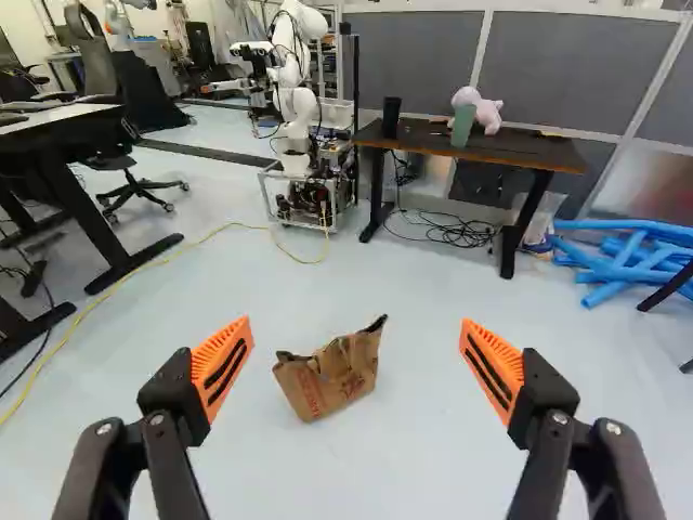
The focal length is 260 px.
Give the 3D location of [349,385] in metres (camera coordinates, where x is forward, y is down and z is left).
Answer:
(0.880, 0.397, 0.025)

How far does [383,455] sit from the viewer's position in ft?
2.67

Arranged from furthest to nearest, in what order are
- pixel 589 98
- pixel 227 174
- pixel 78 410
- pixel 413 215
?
1. pixel 227 174
2. pixel 413 215
3. pixel 589 98
4. pixel 78 410

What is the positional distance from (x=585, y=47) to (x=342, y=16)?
133.6cm

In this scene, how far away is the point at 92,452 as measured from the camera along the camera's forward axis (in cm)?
9.0

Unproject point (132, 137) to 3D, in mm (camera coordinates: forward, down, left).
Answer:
(1635, -846, 1441)

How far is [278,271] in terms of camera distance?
1461mm

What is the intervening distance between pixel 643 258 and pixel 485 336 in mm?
1927

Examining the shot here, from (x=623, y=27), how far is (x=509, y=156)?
84.4 cm

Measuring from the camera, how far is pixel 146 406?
0.10m

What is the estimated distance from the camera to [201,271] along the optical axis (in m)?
1.46

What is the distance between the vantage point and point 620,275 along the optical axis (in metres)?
1.26

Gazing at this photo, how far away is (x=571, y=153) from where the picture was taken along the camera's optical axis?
1176mm

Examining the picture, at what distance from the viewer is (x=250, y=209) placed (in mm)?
2000

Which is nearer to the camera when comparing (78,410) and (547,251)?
(78,410)

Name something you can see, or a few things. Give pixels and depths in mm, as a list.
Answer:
- bag [334,379]: 831 mm

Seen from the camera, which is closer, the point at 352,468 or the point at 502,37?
the point at 352,468

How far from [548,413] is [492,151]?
4.426 feet
